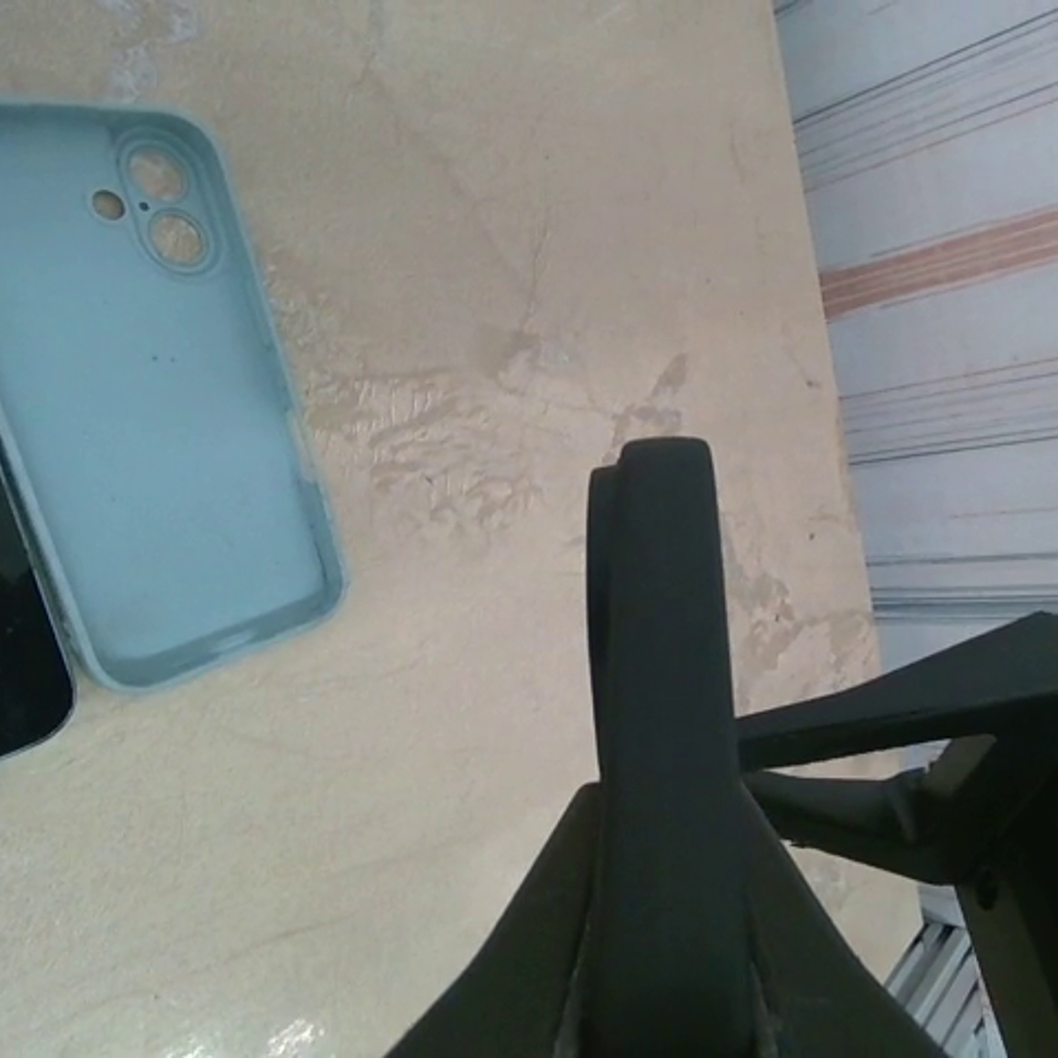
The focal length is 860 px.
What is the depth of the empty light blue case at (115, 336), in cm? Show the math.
True size ≈ 15.3 cm
Endpoints: (35, 101), (224, 656)
Apparent size = sqrt((224 - 35)^2 + (656 - 101)^2) = 586 px
Depth = focal length * true size / apparent size = 860 * 15.3 / 586 = 22.5 cm
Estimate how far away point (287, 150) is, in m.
0.270
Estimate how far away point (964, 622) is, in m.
0.589
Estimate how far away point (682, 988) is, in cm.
6.2
